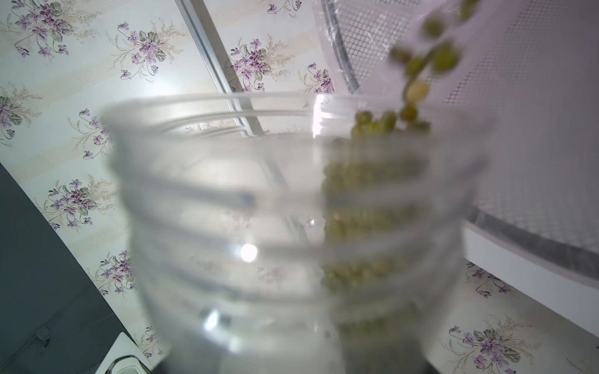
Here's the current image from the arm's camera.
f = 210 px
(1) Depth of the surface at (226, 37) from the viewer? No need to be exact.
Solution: 21in
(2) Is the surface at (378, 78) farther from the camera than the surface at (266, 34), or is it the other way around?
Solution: the surface at (266, 34)
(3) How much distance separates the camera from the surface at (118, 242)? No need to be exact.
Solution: 23in
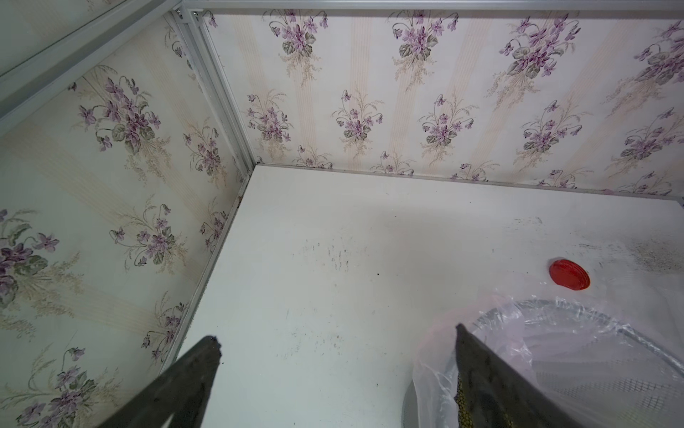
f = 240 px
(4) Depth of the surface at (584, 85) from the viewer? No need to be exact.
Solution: 19in
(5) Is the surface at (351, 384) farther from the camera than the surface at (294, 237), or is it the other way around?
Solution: the surface at (294, 237)
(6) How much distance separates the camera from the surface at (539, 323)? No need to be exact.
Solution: 9in
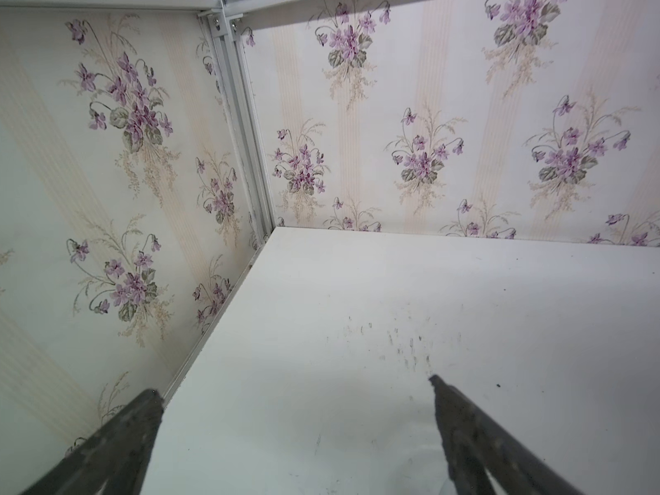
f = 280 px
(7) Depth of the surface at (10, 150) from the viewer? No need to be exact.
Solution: 8in
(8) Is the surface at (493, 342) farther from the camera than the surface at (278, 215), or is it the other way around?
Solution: the surface at (278, 215)
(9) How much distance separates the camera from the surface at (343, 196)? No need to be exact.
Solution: 23in
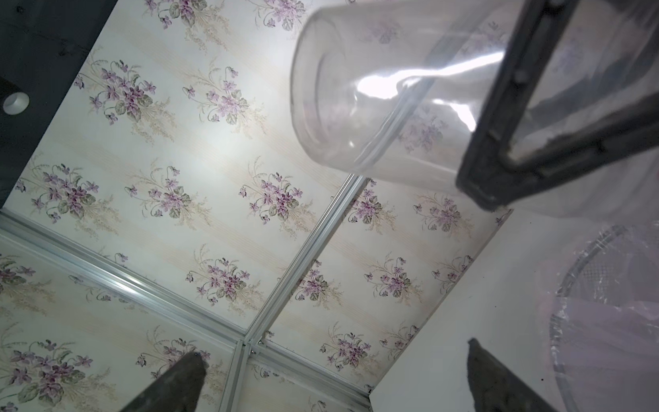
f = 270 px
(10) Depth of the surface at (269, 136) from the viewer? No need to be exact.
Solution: 24in
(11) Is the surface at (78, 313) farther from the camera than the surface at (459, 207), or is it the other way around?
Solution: the surface at (459, 207)
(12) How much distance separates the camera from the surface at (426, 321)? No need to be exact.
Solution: 29in
